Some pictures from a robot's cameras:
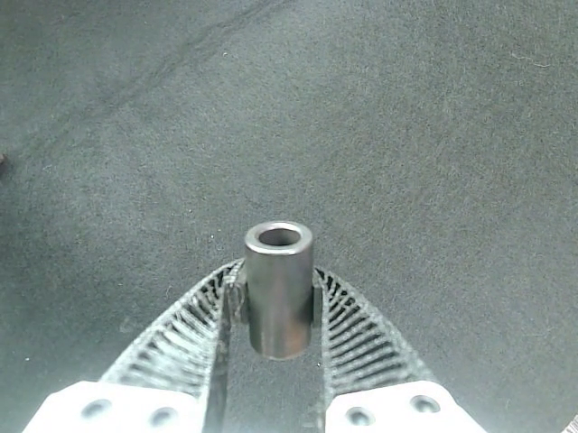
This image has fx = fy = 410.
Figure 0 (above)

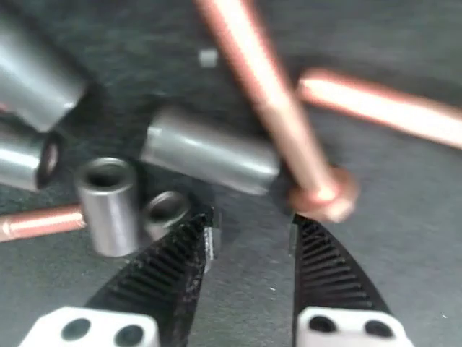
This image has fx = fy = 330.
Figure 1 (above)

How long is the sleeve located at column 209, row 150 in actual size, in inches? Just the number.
1.5

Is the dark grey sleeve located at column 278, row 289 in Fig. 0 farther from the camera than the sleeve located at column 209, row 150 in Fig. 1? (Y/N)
Y.

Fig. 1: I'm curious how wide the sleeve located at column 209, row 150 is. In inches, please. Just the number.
0.7

